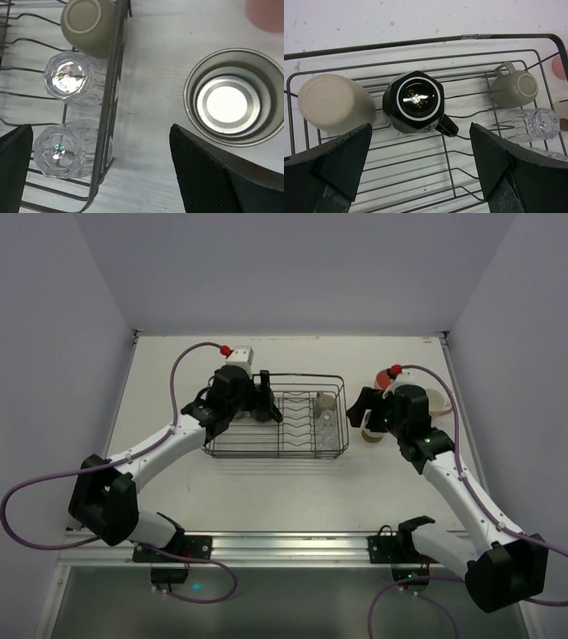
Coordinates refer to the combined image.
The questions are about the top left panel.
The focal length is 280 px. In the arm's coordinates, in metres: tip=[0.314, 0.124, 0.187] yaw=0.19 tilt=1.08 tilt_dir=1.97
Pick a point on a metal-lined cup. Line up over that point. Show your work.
Metal-lined cup: at (238, 99)
Going straight down, the gripper lands at: (155, 129)
Error right in the picture ~ 0.085 m
Error up in the picture ~ 0.029 m
Picture right, in the arm's axes = (cos(yaw), sin(yaw)) = (cos(0.19), sin(0.19)) = (0.982, 0.189)
Picture up, in the arm's axes = (-sin(yaw), cos(yaw)) = (-0.189, 0.982)
Move = error right * picture right + error up * picture up = 0.085 * (0.982, 0.189) + 0.029 * (-0.189, 0.982) = (0.078, 0.045) m
New position = tip + move = (0.314, 0.124) + (0.078, 0.045) = (0.392, 0.169) m
Length of the move = sqrt(0.078**2 + 0.045**2) = 0.090 m
Lined up already (within 0.02 m)? 0.090 >= 0.02, so no
